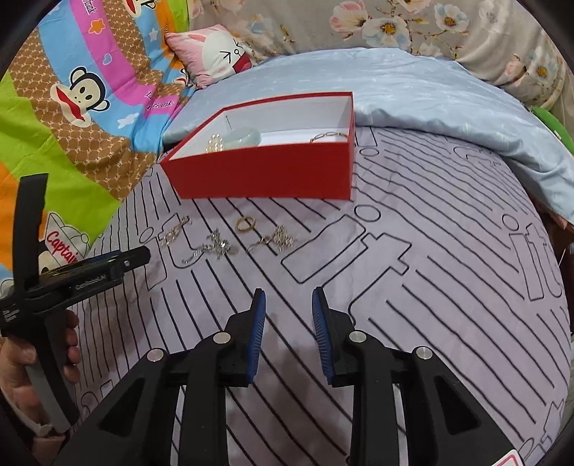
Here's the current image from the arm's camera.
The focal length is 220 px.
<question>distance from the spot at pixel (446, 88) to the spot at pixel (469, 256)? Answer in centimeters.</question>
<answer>54.1 cm</answer>
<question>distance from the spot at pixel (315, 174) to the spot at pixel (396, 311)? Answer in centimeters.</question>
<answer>13.8 cm</answer>
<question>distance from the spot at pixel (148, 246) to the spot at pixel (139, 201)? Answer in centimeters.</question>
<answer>12.8 cm</answer>
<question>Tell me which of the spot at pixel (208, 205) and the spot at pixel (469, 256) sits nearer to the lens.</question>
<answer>the spot at pixel (469, 256)</answer>
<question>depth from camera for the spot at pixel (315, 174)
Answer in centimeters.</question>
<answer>20.1 cm</answer>
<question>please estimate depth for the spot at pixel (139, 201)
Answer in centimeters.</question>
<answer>31.0 cm</answer>
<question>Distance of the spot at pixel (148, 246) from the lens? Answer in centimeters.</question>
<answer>23.7 cm</answer>
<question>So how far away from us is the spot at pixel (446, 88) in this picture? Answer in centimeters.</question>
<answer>36.8 cm</answer>
